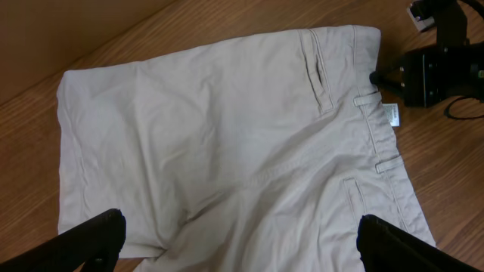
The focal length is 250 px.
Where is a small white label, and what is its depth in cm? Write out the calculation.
Location: (390, 108)
Opposite edges: (389, 103), (393, 126)
Span in pixels = √((393 − 389)² + (126 − 103)²) = 23 px
Actual span ≈ 3.7 cm
Depth = focal length × actual span / span in pixels = 250 × 3.7 / 23 = 40.2 cm
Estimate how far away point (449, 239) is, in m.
0.372
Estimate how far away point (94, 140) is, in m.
0.383
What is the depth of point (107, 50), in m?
0.397
